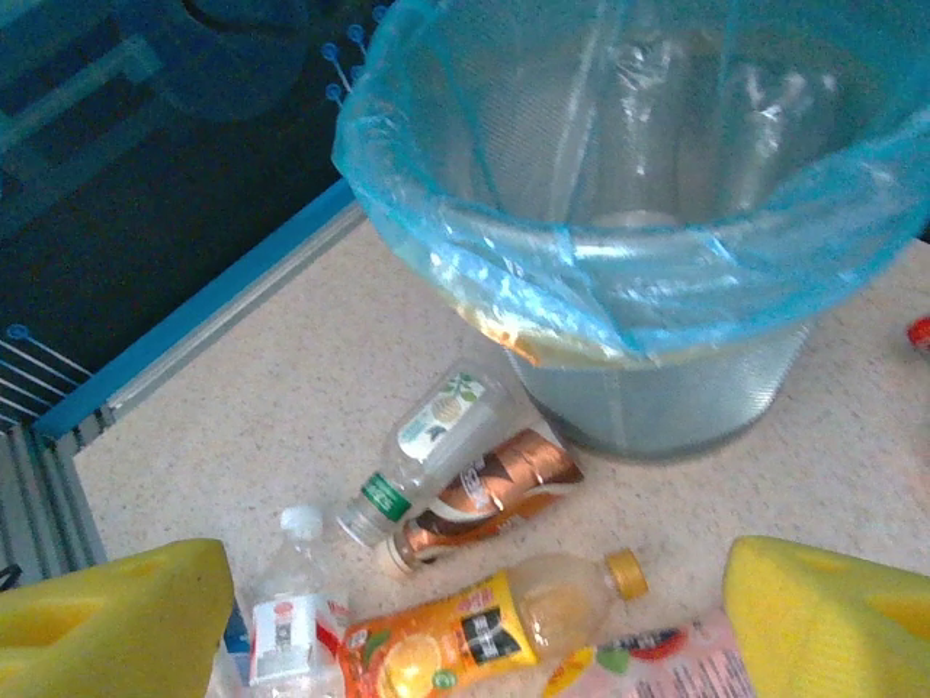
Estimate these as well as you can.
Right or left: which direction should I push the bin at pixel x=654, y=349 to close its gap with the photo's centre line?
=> Left
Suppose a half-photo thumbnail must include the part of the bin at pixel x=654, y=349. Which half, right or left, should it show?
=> Right
